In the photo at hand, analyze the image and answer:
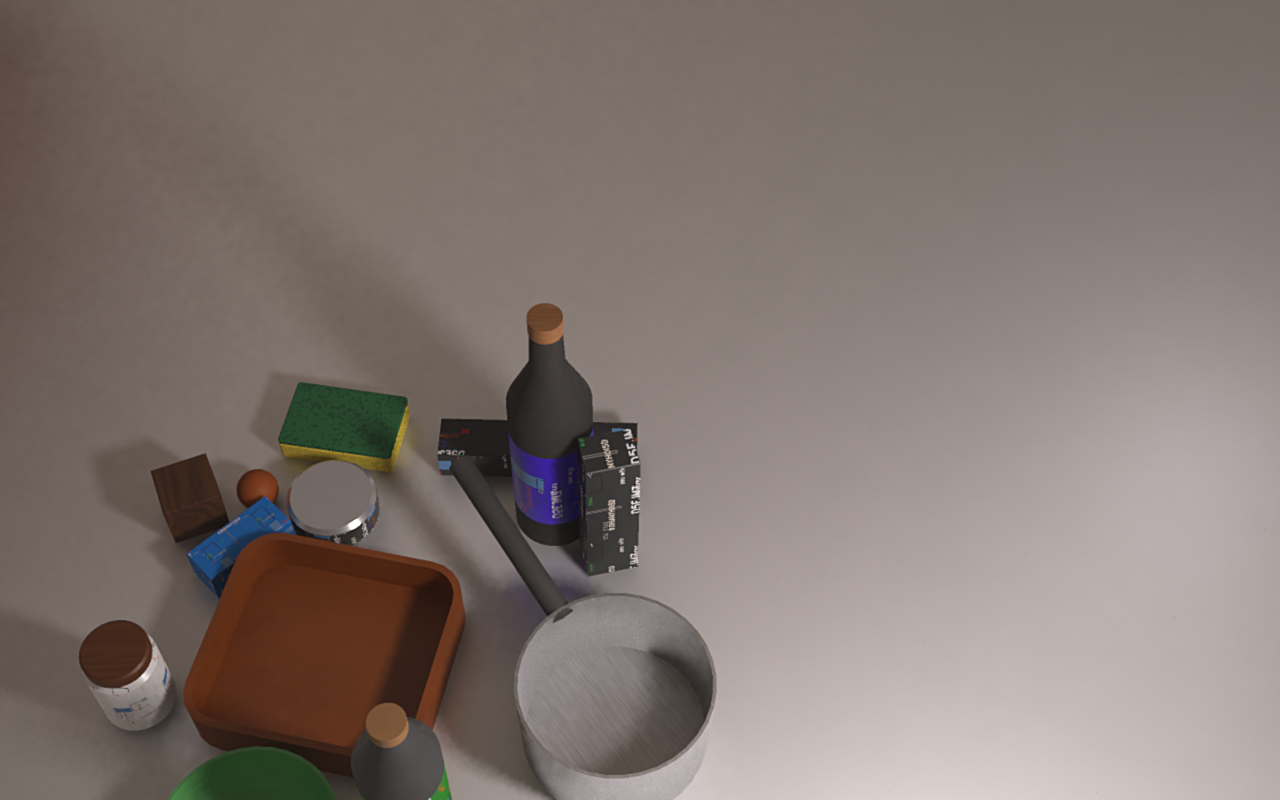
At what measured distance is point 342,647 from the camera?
1425 mm

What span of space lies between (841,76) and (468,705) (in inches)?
35.96

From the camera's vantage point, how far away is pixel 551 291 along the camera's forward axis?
1679 millimetres

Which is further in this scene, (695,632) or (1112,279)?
(1112,279)

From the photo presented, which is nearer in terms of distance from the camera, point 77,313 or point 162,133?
point 77,313

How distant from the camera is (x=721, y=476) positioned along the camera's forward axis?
1544 millimetres

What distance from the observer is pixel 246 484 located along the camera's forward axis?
1485 millimetres

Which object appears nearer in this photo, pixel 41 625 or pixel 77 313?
pixel 41 625

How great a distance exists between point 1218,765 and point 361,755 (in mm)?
746

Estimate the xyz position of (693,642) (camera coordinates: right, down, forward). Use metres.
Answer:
(0.046, 0.210, 1.350)

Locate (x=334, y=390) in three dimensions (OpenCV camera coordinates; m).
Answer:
(-0.305, -0.009, 1.561)

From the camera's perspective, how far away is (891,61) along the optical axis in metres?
1.901

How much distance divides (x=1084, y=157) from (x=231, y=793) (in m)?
1.164

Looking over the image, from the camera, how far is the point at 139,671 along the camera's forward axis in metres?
1.309

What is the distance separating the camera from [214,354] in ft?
5.323

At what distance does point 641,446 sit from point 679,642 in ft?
0.830

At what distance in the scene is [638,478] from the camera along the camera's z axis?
1.356 m
